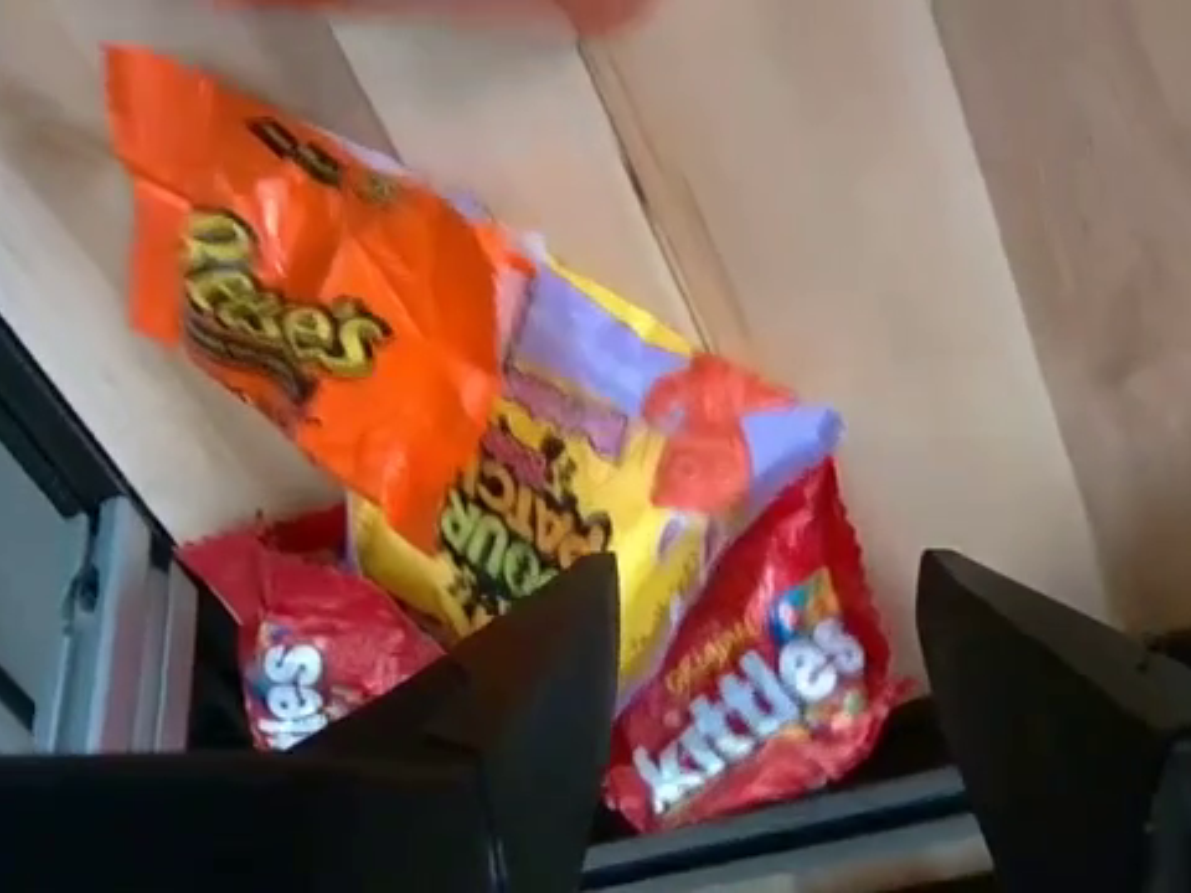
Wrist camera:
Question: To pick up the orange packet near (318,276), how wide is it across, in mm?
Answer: About 44 mm

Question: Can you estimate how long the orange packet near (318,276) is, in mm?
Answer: About 77 mm

